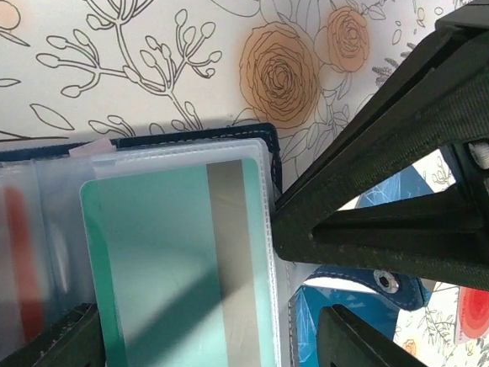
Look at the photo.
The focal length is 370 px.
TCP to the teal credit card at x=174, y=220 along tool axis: 0.015 m
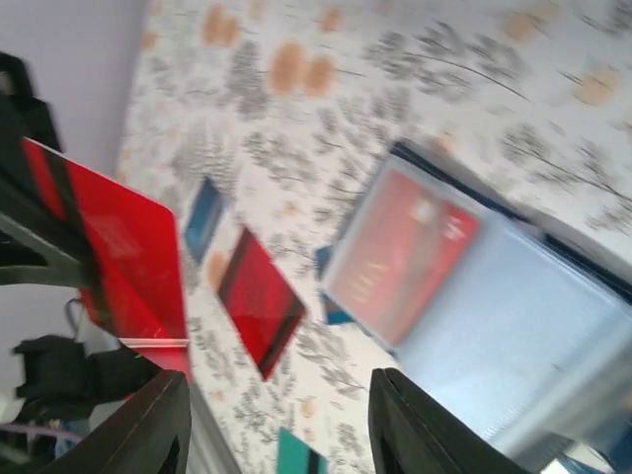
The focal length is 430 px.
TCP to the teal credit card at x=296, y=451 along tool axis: 0.147 m
